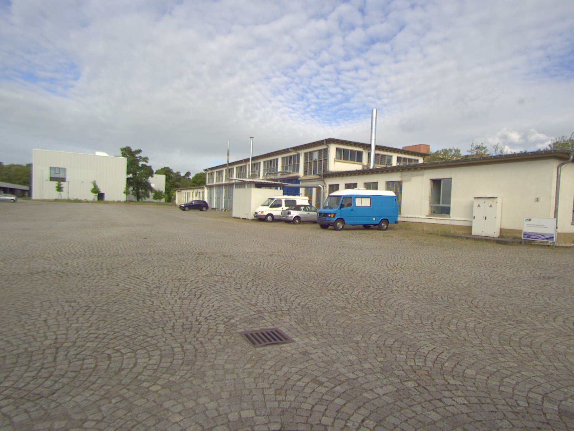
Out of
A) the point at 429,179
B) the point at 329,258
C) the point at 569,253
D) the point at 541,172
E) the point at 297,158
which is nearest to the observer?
the point at 329,258

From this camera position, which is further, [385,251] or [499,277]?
[385,251]

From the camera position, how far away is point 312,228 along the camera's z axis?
18.7m

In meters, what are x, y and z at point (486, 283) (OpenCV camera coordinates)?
(4.18, 1.38, 7.39)

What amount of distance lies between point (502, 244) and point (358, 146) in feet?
69.9

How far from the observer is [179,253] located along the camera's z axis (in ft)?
30.8

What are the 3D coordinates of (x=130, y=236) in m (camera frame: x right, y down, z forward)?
(-5.16, 0.67, 11.60)

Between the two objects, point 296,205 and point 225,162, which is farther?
point 225,162

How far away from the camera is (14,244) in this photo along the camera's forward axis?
9.21 metres

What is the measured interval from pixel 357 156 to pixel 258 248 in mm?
25823

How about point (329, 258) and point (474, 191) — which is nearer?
point (329, 258)

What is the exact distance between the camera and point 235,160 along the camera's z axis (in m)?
53.2

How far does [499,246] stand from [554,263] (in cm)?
359

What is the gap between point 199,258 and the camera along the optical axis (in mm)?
8848

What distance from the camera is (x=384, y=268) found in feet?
28.5

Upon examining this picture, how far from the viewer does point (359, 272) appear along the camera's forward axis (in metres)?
8.26

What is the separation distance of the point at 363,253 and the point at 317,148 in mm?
24841

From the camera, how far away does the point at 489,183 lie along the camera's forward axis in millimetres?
19239

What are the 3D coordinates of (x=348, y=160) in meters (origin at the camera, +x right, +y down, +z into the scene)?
(5.94, -5.06, 33.98)

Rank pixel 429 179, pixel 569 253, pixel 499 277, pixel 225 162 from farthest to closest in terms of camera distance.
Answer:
pixel 225 162
pixel 429 179
pixel 569 253
pixel 499 277

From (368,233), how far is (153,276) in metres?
12.0

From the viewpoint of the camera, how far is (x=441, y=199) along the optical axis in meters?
23.8

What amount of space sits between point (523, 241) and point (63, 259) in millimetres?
18107
